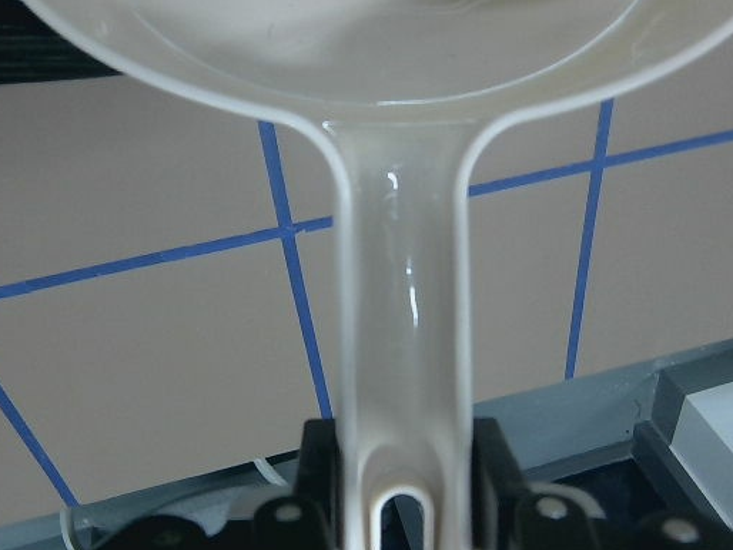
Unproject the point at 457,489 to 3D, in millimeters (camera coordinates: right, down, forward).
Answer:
(19, 46, 141)

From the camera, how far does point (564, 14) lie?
212mm

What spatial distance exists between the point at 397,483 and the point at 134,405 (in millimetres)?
435

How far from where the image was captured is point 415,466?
5.71 inches

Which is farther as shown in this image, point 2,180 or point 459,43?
point 2,180

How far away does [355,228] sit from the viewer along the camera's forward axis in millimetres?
152

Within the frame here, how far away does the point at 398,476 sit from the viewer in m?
0.145

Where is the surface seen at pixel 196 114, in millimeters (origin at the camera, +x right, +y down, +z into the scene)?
(-103, -97, 403)

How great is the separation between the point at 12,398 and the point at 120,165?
8.43 inches

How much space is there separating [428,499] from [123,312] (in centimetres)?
38.3

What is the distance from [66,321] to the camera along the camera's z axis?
0.468 m

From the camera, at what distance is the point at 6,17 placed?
0.271 metres

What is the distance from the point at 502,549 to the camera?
4.67 inches

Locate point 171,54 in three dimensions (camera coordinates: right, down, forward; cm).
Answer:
(-5.6, -6.3, 19.2)

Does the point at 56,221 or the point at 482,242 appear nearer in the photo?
the point at 56,221

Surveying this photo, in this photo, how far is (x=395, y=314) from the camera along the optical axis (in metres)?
0.149

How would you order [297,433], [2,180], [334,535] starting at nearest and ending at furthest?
[334,535]
[2,180]
[297,433]

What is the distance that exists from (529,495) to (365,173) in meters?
0.078

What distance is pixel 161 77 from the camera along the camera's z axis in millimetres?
158

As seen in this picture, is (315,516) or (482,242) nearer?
(315,516)

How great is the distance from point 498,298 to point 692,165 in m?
0.181

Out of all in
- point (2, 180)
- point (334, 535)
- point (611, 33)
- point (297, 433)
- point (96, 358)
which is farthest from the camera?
point (297, 433)

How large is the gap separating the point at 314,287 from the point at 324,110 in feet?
1.121
